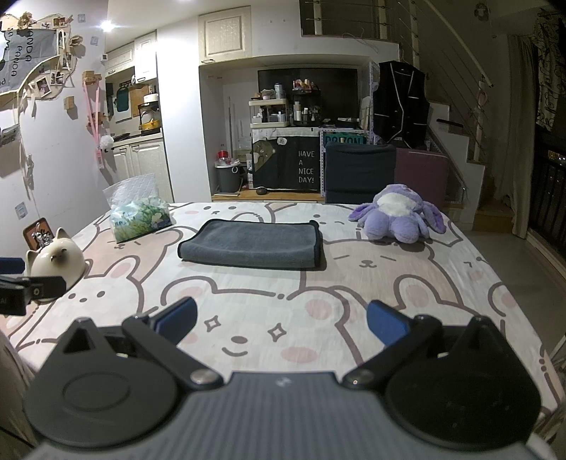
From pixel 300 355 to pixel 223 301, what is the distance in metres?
0.16

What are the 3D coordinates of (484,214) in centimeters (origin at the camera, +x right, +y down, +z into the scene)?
(196.3, -24.5, 201.0)

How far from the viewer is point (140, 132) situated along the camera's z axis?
7.853 feet

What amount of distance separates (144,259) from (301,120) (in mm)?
1886

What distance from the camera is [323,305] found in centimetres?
40.5

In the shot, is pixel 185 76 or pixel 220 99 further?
pixel 220 99

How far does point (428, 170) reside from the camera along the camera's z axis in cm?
171.0

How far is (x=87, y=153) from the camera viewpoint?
95.6 centimetres

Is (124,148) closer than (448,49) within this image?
No

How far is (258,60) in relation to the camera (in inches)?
71.60

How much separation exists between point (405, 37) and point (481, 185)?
147.2cm

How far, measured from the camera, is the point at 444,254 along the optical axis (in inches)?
19.97

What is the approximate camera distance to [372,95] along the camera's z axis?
5.667ft

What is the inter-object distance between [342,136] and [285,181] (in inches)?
25.34

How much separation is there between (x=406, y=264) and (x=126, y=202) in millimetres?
694

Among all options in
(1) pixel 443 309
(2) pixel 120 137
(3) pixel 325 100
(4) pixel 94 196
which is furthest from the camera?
(2) pixel 120 137

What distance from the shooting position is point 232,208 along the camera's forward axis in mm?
769

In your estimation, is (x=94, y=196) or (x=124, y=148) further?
(x=124, y=148)

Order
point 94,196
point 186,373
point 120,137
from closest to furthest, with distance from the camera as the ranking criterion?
point 186,373 → point 94,196 → point 120,137

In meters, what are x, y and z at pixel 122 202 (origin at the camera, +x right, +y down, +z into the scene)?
(-0.431, -0.100, 0.607)

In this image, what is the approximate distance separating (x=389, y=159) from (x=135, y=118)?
276.1cm

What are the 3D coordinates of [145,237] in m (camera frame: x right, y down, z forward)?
(-0.363, -0.006, 0.632)

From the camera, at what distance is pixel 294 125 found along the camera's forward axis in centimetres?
209.1
